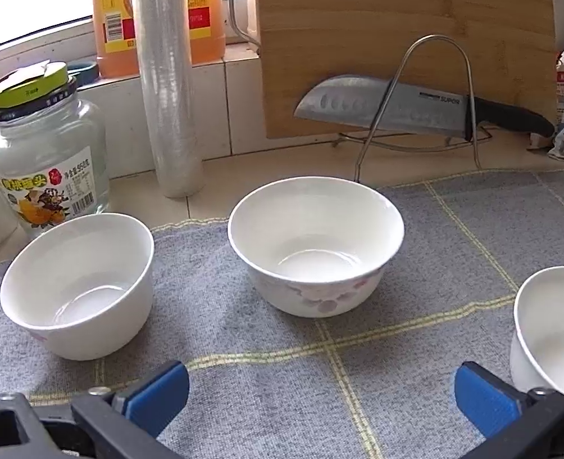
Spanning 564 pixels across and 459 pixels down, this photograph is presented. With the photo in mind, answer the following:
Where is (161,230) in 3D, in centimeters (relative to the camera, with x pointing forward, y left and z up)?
(34.8, 10.3, 0.0)

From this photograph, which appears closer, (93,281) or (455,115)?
(93,281)

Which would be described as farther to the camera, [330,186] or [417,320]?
[330,186]

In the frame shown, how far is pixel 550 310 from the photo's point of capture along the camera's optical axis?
0.222 metres

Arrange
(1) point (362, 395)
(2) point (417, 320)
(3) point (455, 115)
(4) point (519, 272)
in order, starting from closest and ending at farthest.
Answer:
(1) point (362, 395)
(2) point (417, 320)
(4) point (519, 272)
(3) point (455, 115)

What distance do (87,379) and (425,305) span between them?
0.757 feet

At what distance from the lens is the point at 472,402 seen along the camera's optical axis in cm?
11.2

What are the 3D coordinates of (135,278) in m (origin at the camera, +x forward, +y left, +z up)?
(0.284, 0.105, -0.033)

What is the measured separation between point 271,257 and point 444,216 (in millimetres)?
169

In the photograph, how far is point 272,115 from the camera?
362mm

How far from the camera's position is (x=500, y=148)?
18.96 inches

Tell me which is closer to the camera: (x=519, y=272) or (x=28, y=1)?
(x=519, y=272)

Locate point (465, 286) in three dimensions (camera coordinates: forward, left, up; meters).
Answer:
(0.286, -0.135, -0.040)

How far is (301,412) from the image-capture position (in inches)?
8.44

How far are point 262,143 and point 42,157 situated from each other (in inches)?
9.69

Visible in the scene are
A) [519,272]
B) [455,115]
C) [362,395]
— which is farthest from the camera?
[455,115]

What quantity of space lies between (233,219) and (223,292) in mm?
51

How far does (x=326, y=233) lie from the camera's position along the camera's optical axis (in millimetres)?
311

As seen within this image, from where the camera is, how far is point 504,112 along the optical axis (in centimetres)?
38.6

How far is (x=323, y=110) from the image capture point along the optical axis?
36.6cm

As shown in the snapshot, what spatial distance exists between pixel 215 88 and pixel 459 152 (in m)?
0.288

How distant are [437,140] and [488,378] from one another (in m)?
0.417

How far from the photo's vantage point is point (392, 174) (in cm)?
42.0
